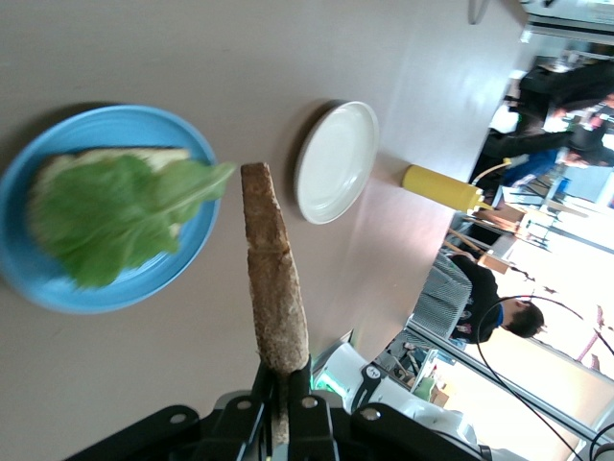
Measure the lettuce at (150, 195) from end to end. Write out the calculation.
Real size ~ 17.1 cm
Edges: (44, 247), (215, 165)
Size in pixels = sqrt((215 - 44)**2 + (247 - 165)**2) = 190 px
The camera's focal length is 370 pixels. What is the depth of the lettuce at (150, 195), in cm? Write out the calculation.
Distance from the camera = focal length * real size / size in pixels = 370 * 17.1 / 190 = 33.3 cm
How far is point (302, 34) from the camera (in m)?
0.447
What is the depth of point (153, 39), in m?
0.318
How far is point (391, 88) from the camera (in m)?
0.669
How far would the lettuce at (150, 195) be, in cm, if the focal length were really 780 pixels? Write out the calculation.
Distance from the camera = focal length * real size / size in pixels = 780 * 17.1 / 190 = 70.2 cm
